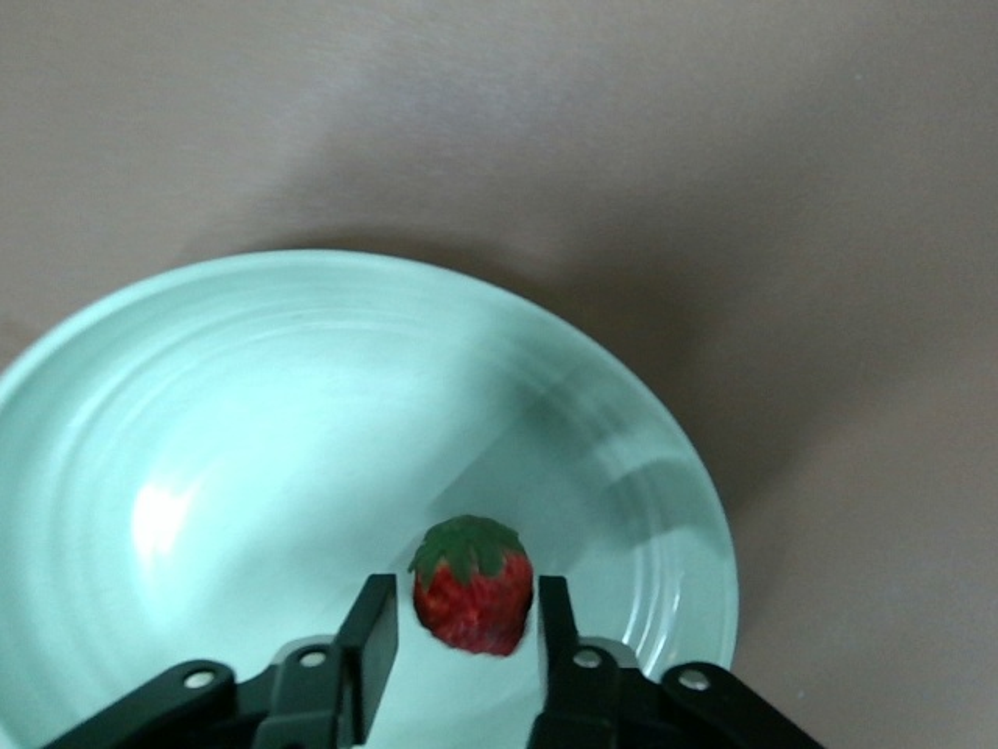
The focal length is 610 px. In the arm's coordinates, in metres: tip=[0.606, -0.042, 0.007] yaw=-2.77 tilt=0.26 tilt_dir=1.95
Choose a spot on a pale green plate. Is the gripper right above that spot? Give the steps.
Pale green plate: pixel (311, 408)
Spot straight below the gripper: (465, 609)
Gap right in the image ~ -0.039 m
Gap up in the image ~ 0.055 m
Image right, in the arm's axes = (cos(yaw), sin(yaw)) = (cos(-2.77), sin(-2.77)) = (-0.932, -0.363)
Image up, in the arm's axes = (-sin(yaw), cos(yaw)) = (0.363, -0.932)
Move = gap right * image right + gap up * image up = -0.039 * (-0.932, -0.363) + 0.055 * (0.363, -0.932) = (0.056, -0.037) m
Target = tip + move = (0.606, -0.042) + (0.056, -0.037) = (0.662, -0.079) m
Distance to move = sqrt(0.056**2 + (-0.037)**2) = 0.067 m
Lined up (within 0.02 m)? 0.067 >= 0.02, so no
